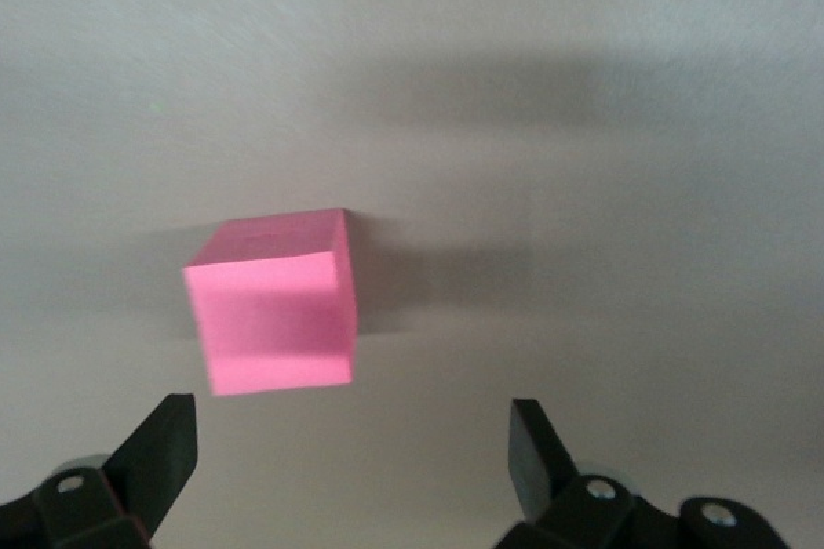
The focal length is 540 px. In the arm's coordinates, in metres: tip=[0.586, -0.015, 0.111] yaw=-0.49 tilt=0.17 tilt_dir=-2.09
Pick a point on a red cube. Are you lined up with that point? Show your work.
Red cube: pixel (273, 308)
Where the gripper would land: (368, 285)
Gap right in the image ≈ -0.036 m
Gap up in the image ≈ 0.014 m (as if seen from straight overhead; perspective puts the point's pixel below the landing spot)
Image right, in the arm's axes = (cos(yaw), sin(yaw)) = (cos(-0.49), sin(-0.49)) = (0.882, -0.471)
Image up, in the arm's axes = (-sin(yaw), cos(yaw)) = (0.471, 0.882)
Move = gap right × image right + gap up × image up = -0.036 × (0.882, -0.471) + 0.014 × (0.471, 0.882) = (-0.025, 0.029) m
Goal = tip + move = (0.586, -0.015) + (-0.025, 0.029) = (0.561, 0.014) m
Length of the move = √((-0.025)² + 0.029²) = 0.038 m
Lined up (within 0.02 m)? 0.038 ≥ 0.02, so no
